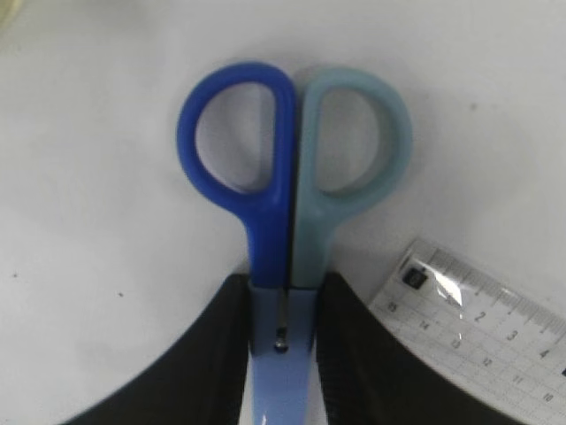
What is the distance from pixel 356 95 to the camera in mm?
100

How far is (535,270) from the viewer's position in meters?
0.115

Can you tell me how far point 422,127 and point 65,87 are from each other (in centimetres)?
8.5

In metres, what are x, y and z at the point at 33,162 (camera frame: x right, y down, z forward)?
(-0.064, -0.008, 0.111)

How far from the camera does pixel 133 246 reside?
118 mm

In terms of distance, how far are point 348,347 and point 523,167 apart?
6.2 centimetres

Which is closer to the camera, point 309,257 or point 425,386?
point 425,386

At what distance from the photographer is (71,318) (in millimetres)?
128

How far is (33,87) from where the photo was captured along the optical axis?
0.104 metres

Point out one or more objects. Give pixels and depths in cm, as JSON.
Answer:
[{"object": "scissors", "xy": [266, 213], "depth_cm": 10.2}]

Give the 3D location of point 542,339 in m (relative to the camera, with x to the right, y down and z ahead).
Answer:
(0.071, 0.039, 0.120)

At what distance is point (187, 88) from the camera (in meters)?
0.102

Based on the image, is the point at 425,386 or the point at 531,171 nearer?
the point at 425,386

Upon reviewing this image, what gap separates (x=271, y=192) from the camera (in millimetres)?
101

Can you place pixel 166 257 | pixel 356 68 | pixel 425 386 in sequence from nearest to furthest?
1. pixel 425 386
2. pixel 356 68
3. pixel 166 257

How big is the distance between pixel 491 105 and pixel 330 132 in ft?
0.122

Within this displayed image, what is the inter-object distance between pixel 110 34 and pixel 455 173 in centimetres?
8.7

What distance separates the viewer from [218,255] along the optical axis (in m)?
0.118
